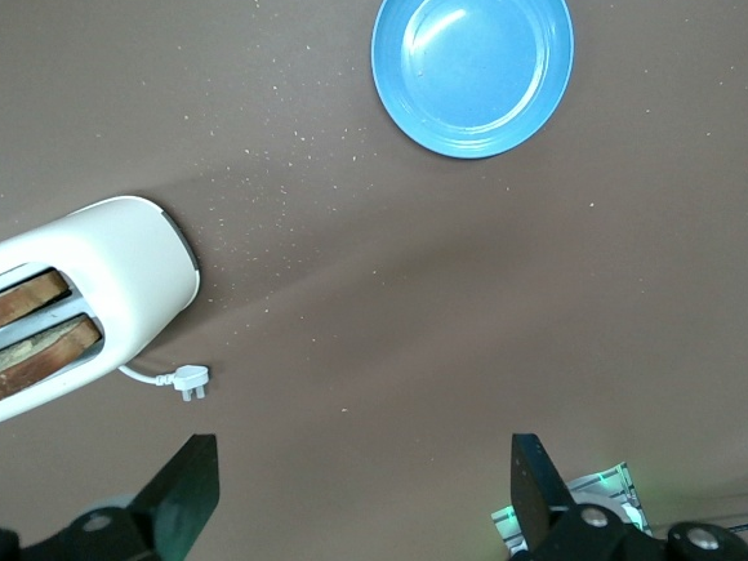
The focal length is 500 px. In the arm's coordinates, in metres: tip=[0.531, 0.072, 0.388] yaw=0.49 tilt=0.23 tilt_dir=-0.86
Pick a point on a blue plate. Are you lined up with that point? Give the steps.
Blue plate: pixel (471, 47)
Where the gripper would land: (368, 201)
Offset right in the picture ≈ 0.109 m
Offset up in the picture ≈ 0.155 m
Picture right, in the arm's axes = (cos(yaw), sin(yaw)) = (cos(0.49), sin(0.49)) = (0.882, 0.471)
Picture up, in the arm's axes = (-sin(yaw), cos(yaw)) = (-0.471, 0.882)
Move = offset right * picture right + offset up * picture up = 0.109 * (0.882, 0.471) + 0.155 * (-0.471, 0.882) = (0.023, 0.188) m
Target = tip + move = (0.531, 0.072) + (0.023, 0.188) = (0.554, 0.260) m
Distance to move = sqrt(0.023^2 + 0.188^2) = 0.189 m
Lined up (within 0.02 m)? 0.189 >= 0.02, so no
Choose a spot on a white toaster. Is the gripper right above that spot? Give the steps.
White toaster: pixel (123, 266)
Where the gripper would land: (368, 201)
Offset right in the picture ≈ -0.199 m
Offset up in the picture ≈ -0.016 m
Picture right, in the arm's axes = (cos(yaw), sin(yaw)) = (cos(0.49), sin(0.49)) = (0.882, 0.471)
Picture up, in the arm's axes = (-sin(yaw), cos(yaw)) = (-0.471, 0.882)
Move = offset right * picture right + offset up * picture up = -0.199 * (0.882, 0.471) + (-0.016) * (-0.471, 0.882) = (-0.168, -0.108) m
Target = tip + move = (0.531, 0.072) + (-0.168, -0.108) = (0.363, -0.036) m
Distance to move = sqrt((-0.168)^2 + (-0.108)^2) = 0.200 m
Lined up (within 0.02 m)? 0.200 >= 0.02, so no
